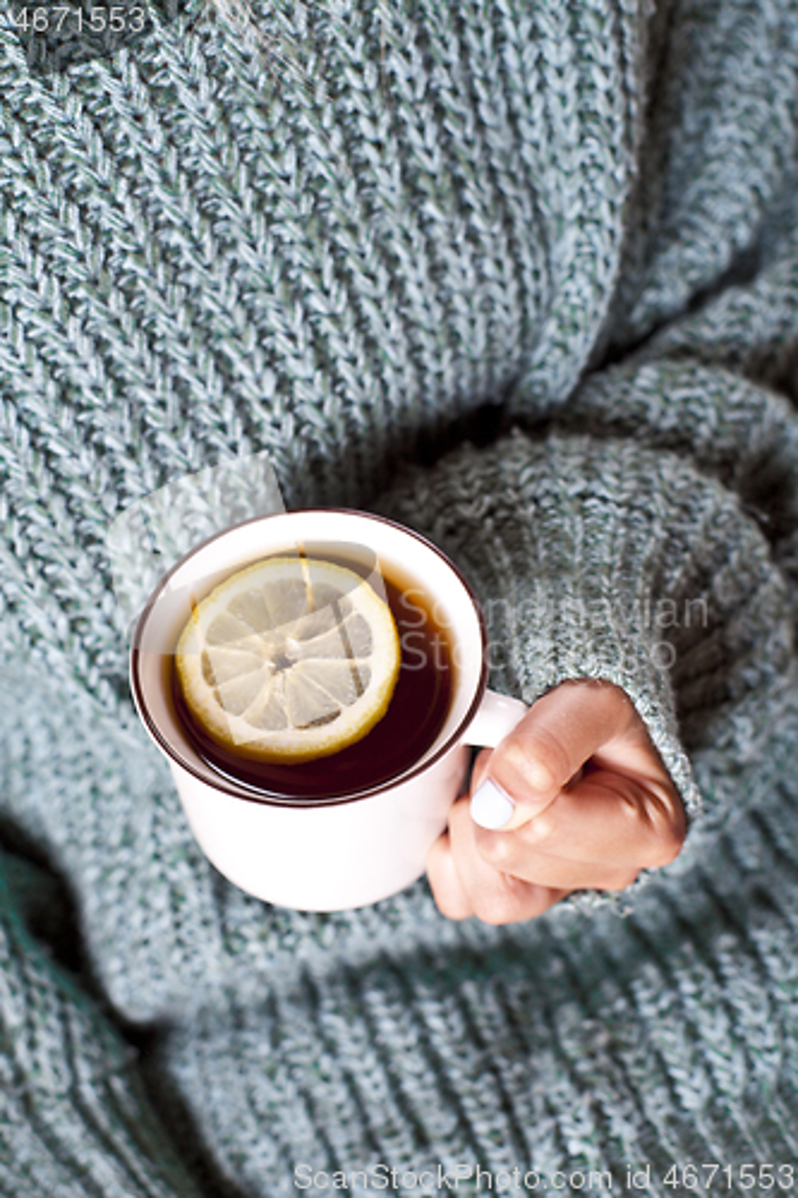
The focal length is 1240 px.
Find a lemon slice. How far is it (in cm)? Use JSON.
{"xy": [288, 660], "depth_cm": 30.7}
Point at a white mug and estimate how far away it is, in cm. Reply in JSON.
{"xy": [331, 825], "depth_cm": 29.0}
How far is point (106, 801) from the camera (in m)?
0.431
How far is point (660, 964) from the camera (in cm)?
40.9
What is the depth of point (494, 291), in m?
0.388
